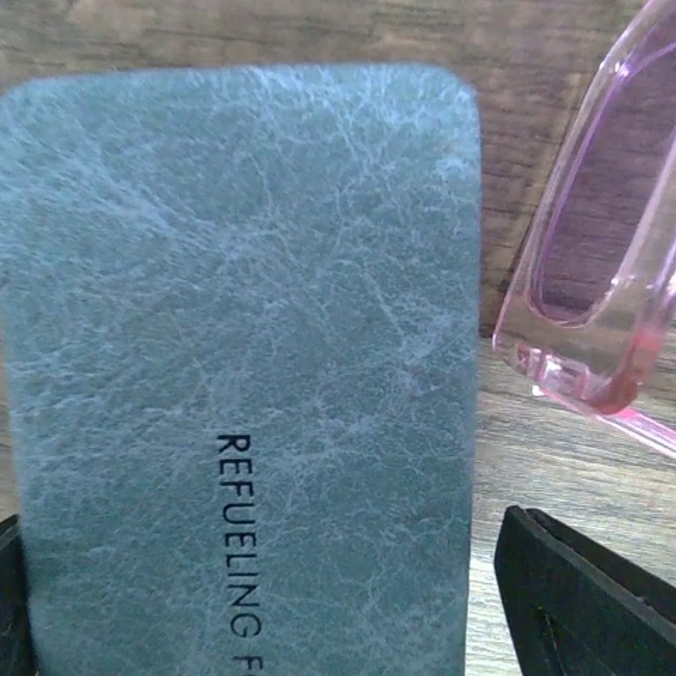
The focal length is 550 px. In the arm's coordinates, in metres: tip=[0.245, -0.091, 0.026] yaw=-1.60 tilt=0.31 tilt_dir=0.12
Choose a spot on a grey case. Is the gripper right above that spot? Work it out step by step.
Grey case: pixel (237, 249)
Spot straight below the gripper: (276, 543)
Offset right in the image: about -0.004 m
Offset up in the image: about 0.049 m
Image right, in the arm's axes = (cos(yaw), sin(yaw)) = (cos(-1.60), sin(-1.60)) = (-0.029, -1.000)
Image up, in the arm's axes = (-sin(yaw), cos(yaw)) = (1.000, -0.029)
Move = offset right * image right + offset up * image up = -0.004 * (-0.029, -1.000) + 0.049 * (1.000, -0.029) = (0.049, 0.003) m
Goal = tip + move = (0.245, -0.091) + (0.049, 0.003) = (0.294, -0.088) m
Distance to move = sqrt(0.049^2 + 0.003^2) = 0.049 m
Lined up (within 0.02 m)? 0.049 >= 0.02, so no
